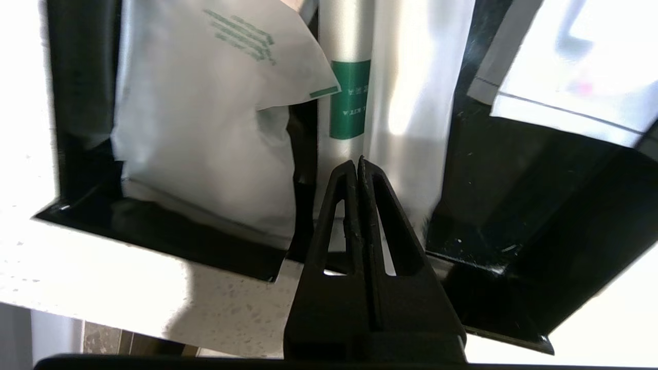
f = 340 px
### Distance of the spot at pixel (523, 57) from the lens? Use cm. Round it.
11

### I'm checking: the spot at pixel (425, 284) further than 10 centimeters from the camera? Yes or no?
No

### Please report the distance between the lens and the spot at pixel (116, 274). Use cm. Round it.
18

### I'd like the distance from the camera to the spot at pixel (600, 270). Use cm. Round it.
13

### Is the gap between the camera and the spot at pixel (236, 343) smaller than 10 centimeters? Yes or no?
No

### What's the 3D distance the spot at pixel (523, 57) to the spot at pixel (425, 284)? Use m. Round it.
0.09

